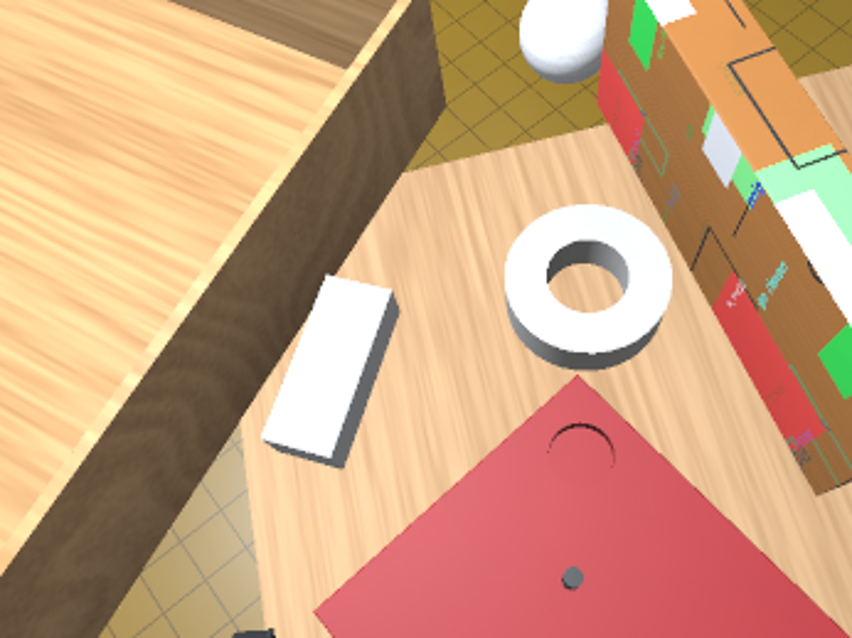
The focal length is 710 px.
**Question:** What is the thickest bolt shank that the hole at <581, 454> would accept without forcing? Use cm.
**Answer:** 2

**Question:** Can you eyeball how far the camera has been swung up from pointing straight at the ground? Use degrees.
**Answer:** 26

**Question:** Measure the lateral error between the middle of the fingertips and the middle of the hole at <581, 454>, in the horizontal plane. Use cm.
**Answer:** 6

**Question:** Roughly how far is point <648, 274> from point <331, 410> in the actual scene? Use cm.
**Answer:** 13

